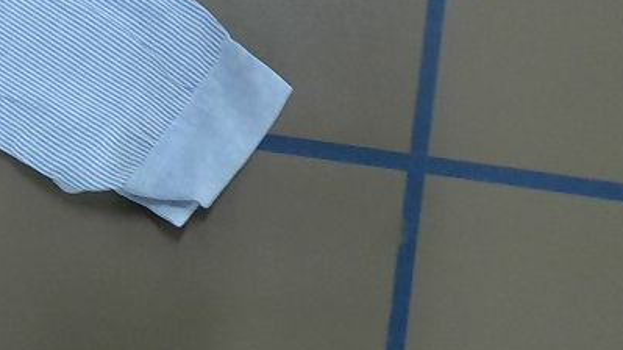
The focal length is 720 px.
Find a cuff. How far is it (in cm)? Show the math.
Location: (213, 138)
Edge pixels: (155, 211), (263, 64)
Apparent size = sqrt((263 - 155)^2 + (211 - 64)^2) = 182 px
Actual size ≈ 10.2 cm
Distance from the camera = focal length * actual size / apparent size = 720 * 10.2 / 182 = 40.4 cm
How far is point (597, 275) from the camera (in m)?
0.389
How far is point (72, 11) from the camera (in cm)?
40.9
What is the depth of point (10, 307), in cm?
39.1
